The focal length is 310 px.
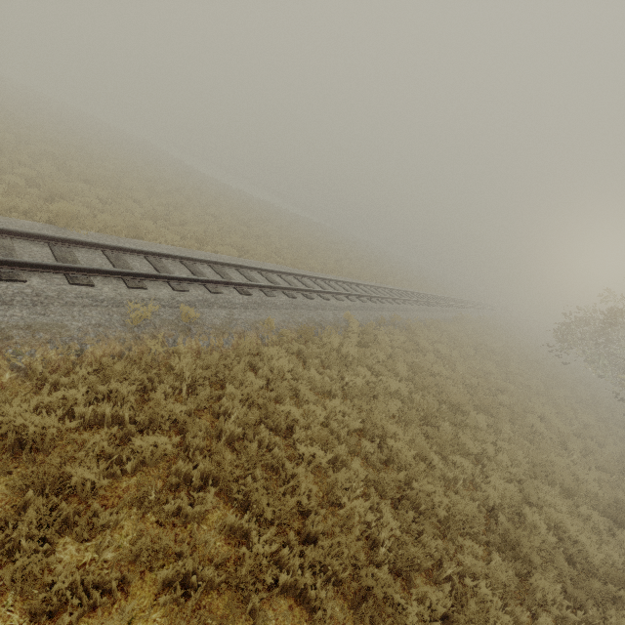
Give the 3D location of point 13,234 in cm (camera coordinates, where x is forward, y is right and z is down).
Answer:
(684, -656, -170)

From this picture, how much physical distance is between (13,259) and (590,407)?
2578 cm

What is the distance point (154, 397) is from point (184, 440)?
0.91 meters

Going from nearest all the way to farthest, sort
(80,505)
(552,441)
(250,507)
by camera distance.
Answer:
(80,505) → (250,507) → (552,441)

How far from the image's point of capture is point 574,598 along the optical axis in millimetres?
5480

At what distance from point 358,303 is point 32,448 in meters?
12.7

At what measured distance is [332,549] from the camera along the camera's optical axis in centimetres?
421

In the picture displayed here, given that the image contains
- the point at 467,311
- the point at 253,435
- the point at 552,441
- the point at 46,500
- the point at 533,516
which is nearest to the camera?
the point at 46,500

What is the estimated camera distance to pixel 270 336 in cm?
891

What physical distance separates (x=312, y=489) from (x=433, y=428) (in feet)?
17.6

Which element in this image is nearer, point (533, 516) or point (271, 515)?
point (271, 515)

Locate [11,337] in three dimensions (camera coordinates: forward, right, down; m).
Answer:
(4.82, -4.64, 0.38)

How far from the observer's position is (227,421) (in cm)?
555

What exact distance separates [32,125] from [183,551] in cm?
2837

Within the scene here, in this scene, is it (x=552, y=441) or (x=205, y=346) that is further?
(x=552, y=441)

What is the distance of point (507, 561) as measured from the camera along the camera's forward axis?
5.54 metres

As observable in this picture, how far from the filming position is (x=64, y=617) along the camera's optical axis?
2748 millimetres

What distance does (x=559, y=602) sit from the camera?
17.0 feet

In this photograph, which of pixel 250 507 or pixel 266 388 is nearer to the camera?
pixel 250 507

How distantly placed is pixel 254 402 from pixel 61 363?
334 cm

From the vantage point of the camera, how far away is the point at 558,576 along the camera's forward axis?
5754mm

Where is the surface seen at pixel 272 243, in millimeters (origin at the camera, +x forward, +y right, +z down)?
(20141, -2549, -4437)
